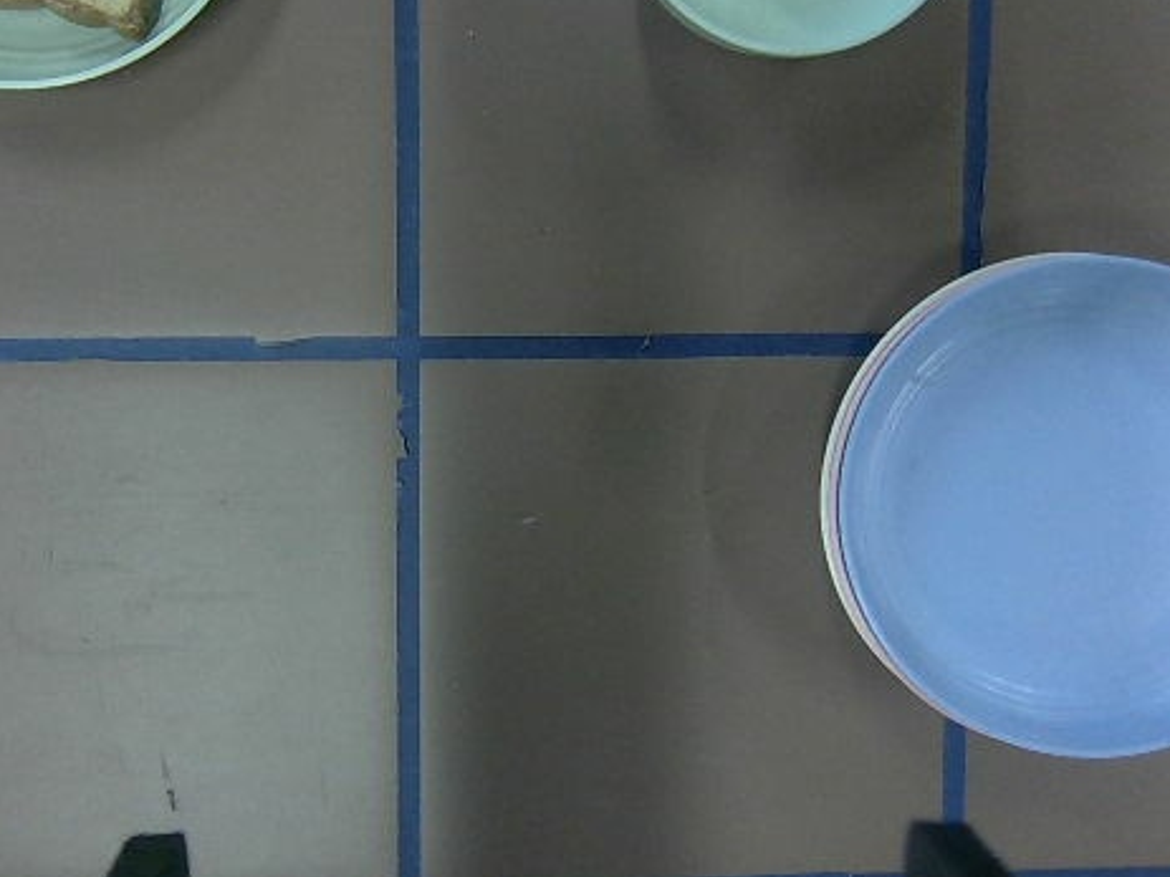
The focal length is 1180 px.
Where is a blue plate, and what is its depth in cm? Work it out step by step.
Location: (1039, 453)
Edge pixels: (1037, 259), (1037, 749)
Apparent span = 749 − 259 = 490 px
Actual span ≈ 20.4 cm
Distance from the camera = focal length × actual span / apparent span = 1180 × 20.4 / 490 = 49.1 cm
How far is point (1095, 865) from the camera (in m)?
0.534
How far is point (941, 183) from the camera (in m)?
0.501
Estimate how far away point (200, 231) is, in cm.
49.5
